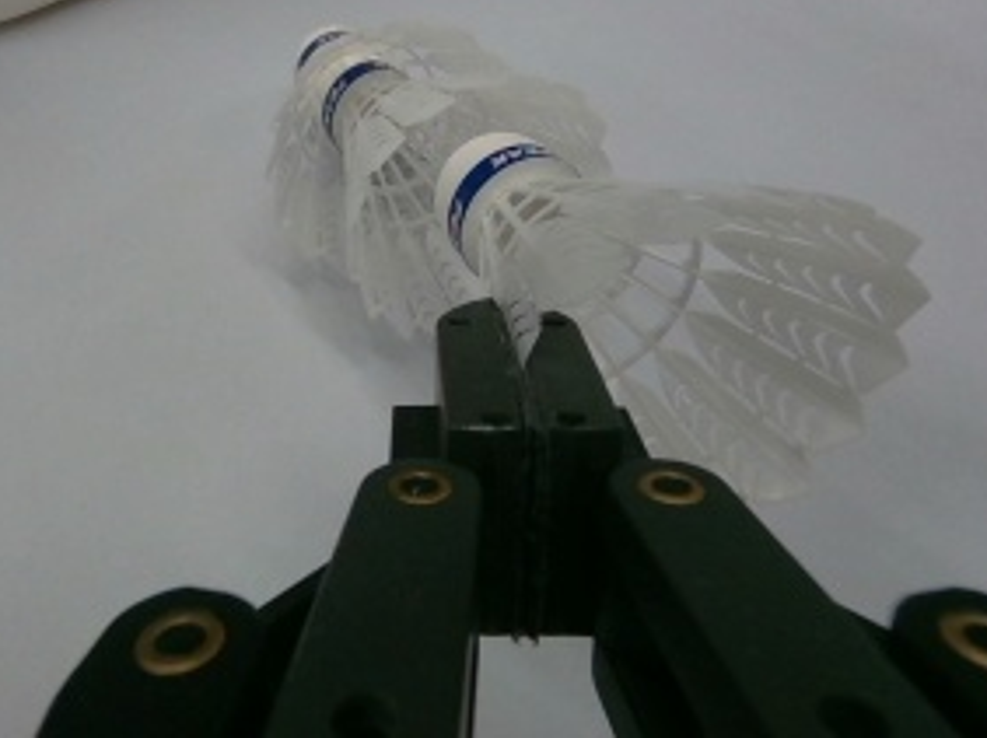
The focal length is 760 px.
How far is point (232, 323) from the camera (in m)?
0.18
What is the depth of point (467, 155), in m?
0.13
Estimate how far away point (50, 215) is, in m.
0.21
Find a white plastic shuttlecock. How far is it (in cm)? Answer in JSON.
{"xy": [740, 292], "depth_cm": 11.8}
